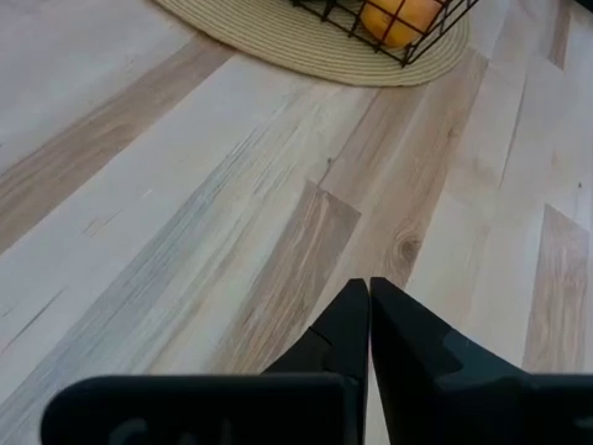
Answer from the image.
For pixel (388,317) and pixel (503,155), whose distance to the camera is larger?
Pixel (503,155).

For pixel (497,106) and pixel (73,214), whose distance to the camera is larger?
Pixel (497,106).

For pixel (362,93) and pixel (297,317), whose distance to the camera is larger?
Pixel (362,93).

